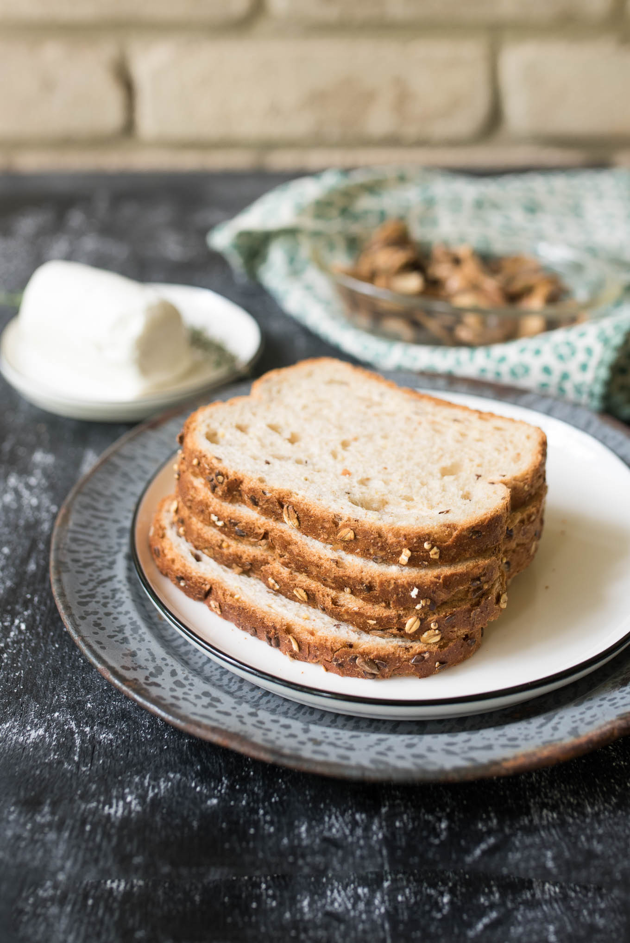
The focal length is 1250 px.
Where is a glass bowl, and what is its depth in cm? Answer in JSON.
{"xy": [467, 320], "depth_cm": 55.2}
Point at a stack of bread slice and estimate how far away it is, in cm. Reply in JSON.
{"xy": [354, 520], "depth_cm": 39.0}
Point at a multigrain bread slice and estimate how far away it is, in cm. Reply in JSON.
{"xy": [368, 463], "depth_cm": 42.5}
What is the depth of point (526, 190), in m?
0.715
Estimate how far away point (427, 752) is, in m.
0.352
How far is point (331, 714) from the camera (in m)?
0.372
